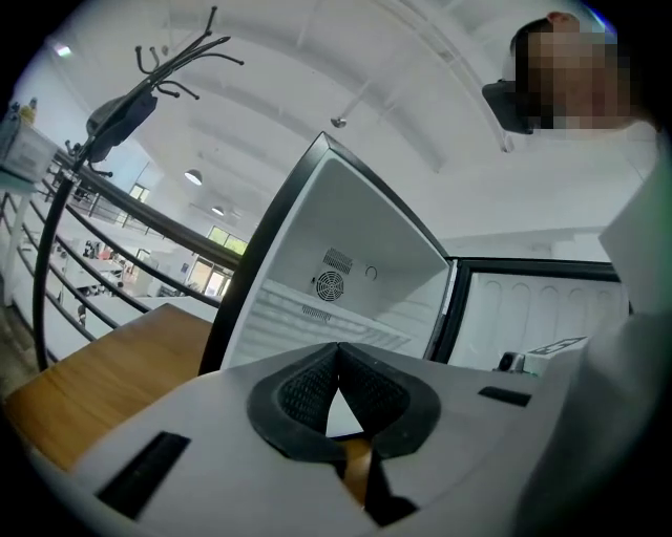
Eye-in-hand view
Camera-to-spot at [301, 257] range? The spot at [301, 257] sits about 39.2 cm away.
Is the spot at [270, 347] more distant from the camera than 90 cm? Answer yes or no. no
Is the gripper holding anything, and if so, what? The gripper doesn't appear to be holding anything.
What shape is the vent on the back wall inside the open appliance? The main vent on the back wall is round.
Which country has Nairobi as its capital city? Kenya
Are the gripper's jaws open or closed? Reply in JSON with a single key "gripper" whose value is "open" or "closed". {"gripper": "closed"}
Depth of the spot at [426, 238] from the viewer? The camera is 37.6 cm from the spot at [426, 238].
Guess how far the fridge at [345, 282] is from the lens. The camera is 45.8 cm from the fridge at [345, 282].
